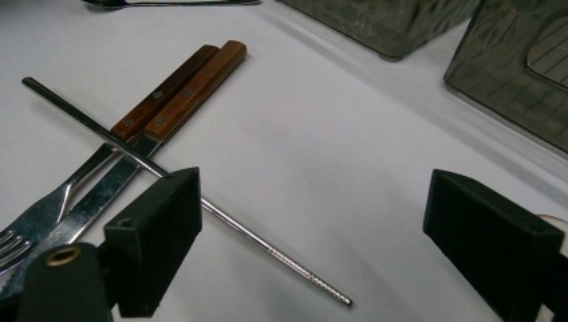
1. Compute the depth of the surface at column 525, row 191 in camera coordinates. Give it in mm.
140 millimeters
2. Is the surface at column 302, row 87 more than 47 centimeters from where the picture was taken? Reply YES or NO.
NO
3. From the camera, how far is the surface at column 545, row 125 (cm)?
15.3 centimeters
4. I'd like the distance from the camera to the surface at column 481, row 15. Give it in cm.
15.2 centimeters
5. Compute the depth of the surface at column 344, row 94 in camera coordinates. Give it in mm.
190 millimeters
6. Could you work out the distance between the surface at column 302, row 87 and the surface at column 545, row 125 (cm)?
13.7 centimeters
